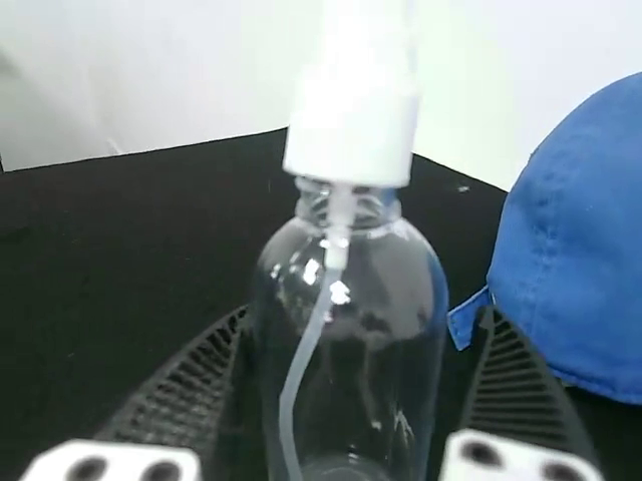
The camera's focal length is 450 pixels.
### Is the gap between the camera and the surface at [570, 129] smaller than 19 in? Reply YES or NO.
YES

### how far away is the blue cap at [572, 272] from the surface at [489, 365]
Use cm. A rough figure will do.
10 cm

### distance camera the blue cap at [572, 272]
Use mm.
179 mm

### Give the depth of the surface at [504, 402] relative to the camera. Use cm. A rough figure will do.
9 cm

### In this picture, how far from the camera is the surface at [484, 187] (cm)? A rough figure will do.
37 cm

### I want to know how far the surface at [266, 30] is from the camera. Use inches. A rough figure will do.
22 in

